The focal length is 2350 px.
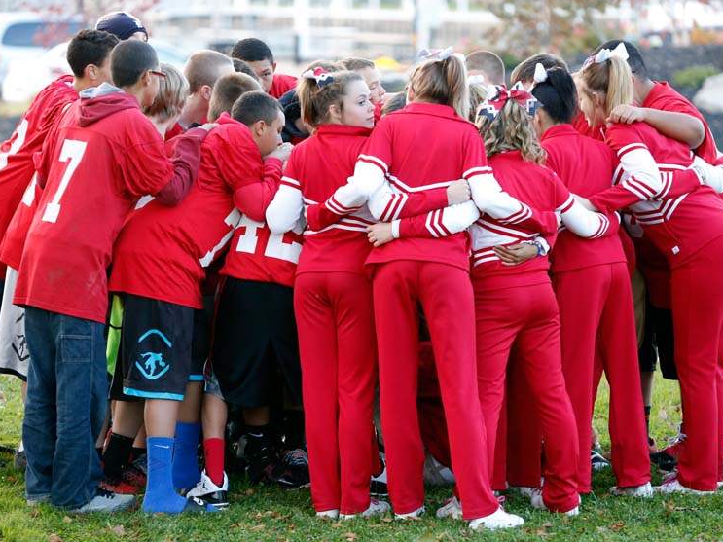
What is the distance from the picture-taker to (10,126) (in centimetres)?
3845

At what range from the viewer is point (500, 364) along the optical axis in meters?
9.79

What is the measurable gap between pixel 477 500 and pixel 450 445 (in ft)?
1.11

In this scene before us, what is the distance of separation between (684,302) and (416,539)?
6.57 feet

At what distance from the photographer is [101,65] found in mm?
10577

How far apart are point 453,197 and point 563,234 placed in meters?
0.88

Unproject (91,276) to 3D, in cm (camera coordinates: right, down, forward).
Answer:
(-112, 2, 980)

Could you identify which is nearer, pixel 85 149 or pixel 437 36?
pixel 85 149

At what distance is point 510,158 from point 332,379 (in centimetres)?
122

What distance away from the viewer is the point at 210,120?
36.8ft

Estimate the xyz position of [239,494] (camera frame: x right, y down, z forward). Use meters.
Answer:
(-0.57, 1.04, 10.93)

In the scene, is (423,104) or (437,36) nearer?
(423,104)

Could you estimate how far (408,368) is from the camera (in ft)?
32.0

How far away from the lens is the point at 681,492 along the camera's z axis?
1060 cm

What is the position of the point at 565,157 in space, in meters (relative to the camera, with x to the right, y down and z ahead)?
(0.90, -0.50, 10.31)

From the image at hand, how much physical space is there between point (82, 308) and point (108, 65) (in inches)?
53.5

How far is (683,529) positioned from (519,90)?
194 cm

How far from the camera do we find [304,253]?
33.1 feet

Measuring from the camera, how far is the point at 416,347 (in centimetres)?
976

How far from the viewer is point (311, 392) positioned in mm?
10107
